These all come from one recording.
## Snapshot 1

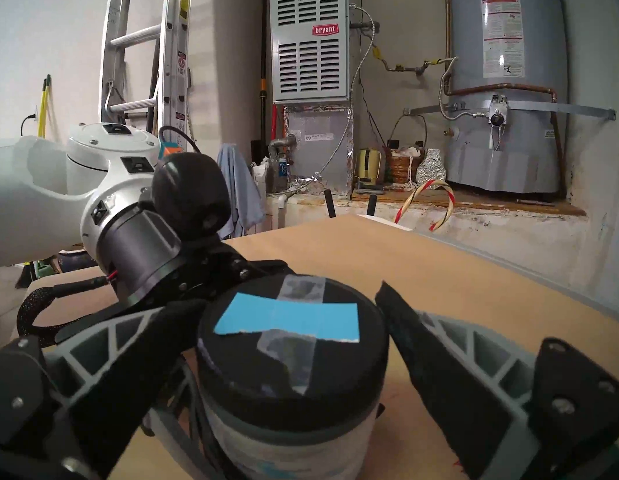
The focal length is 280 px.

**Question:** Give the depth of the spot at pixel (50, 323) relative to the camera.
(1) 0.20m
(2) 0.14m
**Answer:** 1

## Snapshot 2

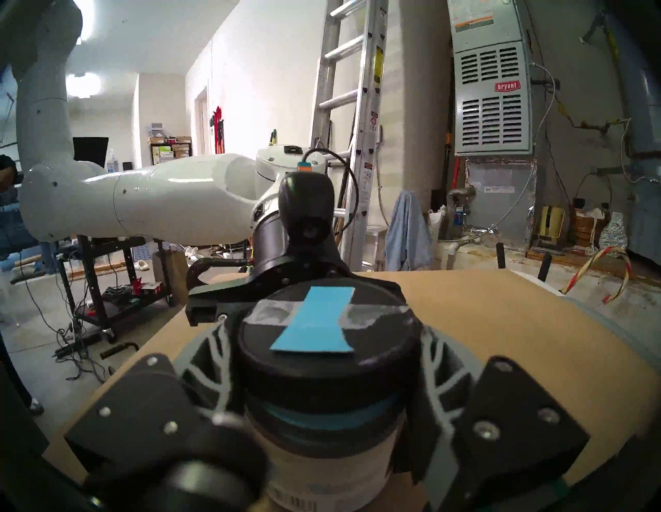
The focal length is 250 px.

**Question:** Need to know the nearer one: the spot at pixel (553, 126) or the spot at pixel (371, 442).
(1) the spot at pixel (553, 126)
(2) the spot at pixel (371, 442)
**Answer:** 2

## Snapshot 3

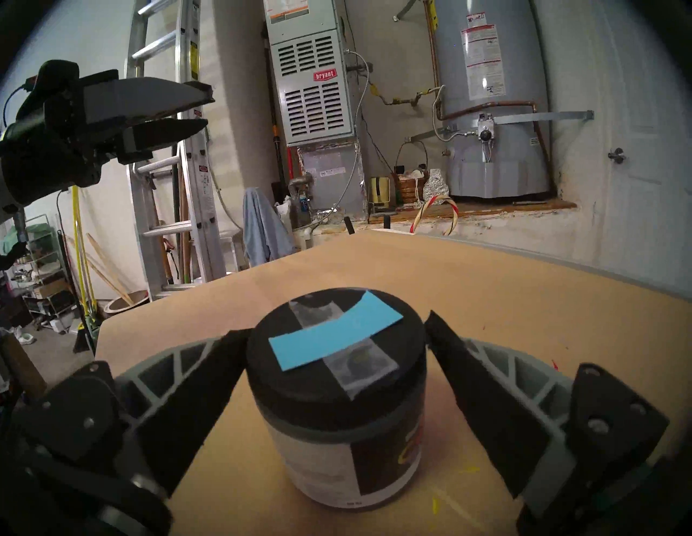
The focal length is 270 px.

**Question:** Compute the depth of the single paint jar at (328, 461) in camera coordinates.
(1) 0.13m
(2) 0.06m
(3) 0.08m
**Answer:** 3

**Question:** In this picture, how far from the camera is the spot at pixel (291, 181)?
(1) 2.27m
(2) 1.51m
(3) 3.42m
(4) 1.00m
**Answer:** 2

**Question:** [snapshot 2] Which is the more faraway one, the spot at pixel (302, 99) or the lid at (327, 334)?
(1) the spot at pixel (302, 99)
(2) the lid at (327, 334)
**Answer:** 1

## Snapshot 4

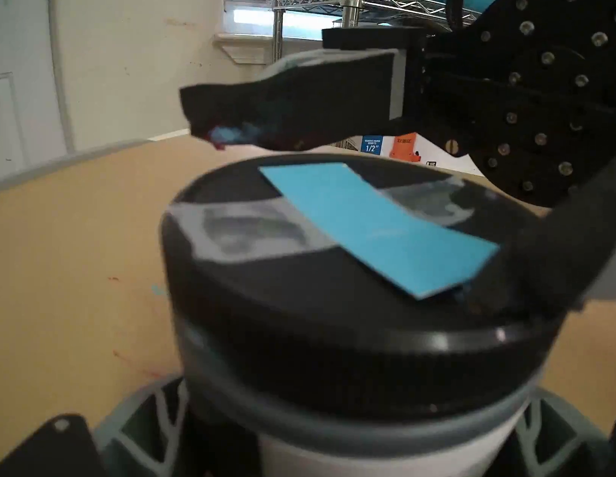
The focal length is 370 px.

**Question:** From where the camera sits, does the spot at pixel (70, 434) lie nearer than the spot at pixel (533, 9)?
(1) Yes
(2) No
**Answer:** 1

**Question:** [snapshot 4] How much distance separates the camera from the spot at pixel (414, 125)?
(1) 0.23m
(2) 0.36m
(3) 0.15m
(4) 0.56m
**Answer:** 3

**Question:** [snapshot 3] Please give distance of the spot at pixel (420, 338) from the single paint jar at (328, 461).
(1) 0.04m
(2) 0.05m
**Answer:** 2

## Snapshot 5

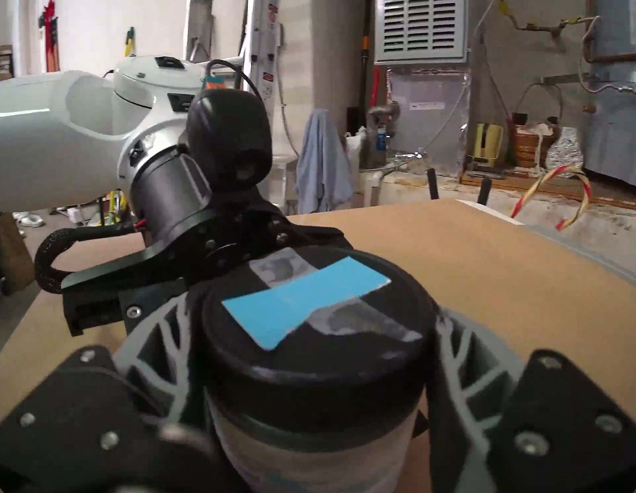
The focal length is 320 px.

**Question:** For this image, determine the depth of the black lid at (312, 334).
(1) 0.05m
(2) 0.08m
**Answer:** 2

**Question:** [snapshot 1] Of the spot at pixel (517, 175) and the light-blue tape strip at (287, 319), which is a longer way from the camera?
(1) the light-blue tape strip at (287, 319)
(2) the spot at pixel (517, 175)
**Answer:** 2

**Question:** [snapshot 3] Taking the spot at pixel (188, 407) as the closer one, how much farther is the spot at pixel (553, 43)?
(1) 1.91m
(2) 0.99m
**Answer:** 2

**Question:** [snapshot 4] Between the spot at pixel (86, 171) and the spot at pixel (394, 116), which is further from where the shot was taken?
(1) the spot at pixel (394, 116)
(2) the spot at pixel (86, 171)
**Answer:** 2

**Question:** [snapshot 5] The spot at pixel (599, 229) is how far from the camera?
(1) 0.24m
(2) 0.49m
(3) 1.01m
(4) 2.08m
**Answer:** 3

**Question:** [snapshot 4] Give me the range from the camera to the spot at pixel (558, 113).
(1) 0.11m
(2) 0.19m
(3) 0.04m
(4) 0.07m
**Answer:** 1

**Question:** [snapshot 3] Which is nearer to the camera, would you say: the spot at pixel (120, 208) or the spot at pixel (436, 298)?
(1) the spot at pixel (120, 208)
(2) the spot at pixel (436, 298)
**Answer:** 2

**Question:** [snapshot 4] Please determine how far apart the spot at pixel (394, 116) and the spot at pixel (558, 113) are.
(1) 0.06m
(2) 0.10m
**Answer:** 1

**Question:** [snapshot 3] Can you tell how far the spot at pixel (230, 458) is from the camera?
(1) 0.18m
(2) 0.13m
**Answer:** 2

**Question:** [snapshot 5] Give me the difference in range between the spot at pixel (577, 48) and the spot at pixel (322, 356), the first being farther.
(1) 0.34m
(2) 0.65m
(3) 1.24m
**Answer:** 3

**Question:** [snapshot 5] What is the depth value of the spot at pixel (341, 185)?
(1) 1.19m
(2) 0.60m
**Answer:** 1

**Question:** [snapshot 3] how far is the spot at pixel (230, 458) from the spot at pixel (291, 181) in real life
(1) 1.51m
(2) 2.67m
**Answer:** 1

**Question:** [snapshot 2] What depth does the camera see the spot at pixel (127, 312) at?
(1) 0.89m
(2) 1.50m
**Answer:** 2

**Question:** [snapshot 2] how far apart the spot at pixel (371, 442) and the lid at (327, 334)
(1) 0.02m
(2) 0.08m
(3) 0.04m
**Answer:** 3

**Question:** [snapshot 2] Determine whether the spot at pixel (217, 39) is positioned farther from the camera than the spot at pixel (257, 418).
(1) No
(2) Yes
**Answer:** 2

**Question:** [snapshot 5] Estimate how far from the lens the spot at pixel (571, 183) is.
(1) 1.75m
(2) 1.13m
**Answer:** 2

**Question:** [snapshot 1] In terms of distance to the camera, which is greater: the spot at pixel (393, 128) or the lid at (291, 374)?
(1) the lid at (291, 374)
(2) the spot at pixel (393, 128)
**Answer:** 2

